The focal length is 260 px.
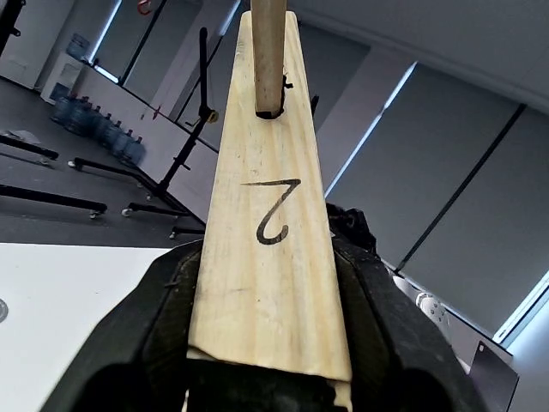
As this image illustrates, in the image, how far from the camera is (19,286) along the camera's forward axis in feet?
1.138

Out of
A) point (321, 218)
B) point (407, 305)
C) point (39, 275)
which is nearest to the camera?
point (407, 305)

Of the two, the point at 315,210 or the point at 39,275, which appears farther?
the point at 39,275

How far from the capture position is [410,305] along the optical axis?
2.31 inches

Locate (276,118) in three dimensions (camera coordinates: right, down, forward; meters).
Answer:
(0.001, -0.044, 0.107)

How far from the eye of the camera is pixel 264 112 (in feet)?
0.349

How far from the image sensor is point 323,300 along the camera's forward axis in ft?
0.220

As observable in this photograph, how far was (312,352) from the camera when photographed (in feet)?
0.198

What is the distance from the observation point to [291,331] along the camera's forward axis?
2.47 inches

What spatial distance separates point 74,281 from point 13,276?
0.075 metres

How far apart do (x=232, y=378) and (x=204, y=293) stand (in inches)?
0.84

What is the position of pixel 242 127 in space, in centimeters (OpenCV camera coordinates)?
(-1.3, -3.9, 10.4)

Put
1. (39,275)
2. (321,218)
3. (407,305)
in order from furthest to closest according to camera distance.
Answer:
(39,275) → (321,218) → (407,305)

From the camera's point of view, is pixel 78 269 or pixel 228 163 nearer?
pixel 228 163

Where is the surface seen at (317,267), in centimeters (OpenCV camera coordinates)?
(1.2, 1.2, 7.2)

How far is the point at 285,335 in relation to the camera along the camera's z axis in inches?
2.45

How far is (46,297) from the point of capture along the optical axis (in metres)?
0.360

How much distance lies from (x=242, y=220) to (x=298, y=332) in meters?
0.037

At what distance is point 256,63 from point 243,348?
0.096m

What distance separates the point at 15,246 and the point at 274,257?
1.697 feet

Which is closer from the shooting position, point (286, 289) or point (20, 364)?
point (286, 289)

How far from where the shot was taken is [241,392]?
0.197ft

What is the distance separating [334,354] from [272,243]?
33 mm
